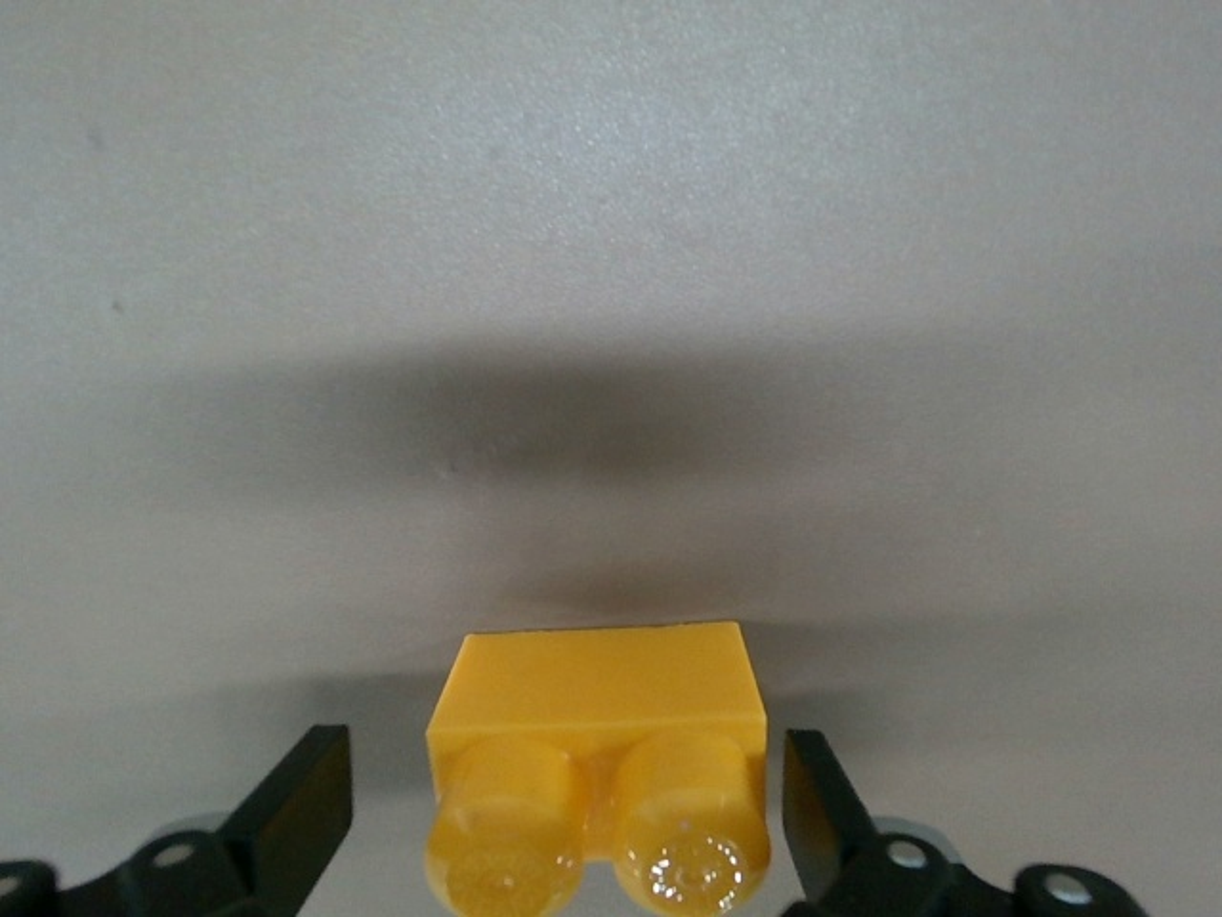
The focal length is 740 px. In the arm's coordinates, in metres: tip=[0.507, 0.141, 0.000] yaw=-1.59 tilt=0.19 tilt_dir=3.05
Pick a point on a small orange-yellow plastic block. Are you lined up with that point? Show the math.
Small orange-yellow plastic block: at (613, 744)
Where the gripper would land: (570, 746)
Error right in the image ≈ 0.011 m
Error up in the image ≈ 0.019 m
Image right, in the arm's axes = (cos(yaw), sin(yaw)) = (cos(-1.59), sin(-1.59)) = (-0.019, -1.000)
Image up, in the arm's axes = (-sin(yaw), cos(yaw)) = (1.000, -0.019)
Move = error right × image right + error up × image up = 0.011 × (-0.019, -1.000) + 0.019 × (1.000, -0.019) = (0.019, -0.011) m
New position = tip + move = (0.507, 0.141) + (0.019, -0.011) = (0.526, 0.130) m
Length of the move = √(0.019² + (-0.011)²) = 0.022 m
Lined up (within 0.02 m)? 0.022 ≥ 0.02, so no
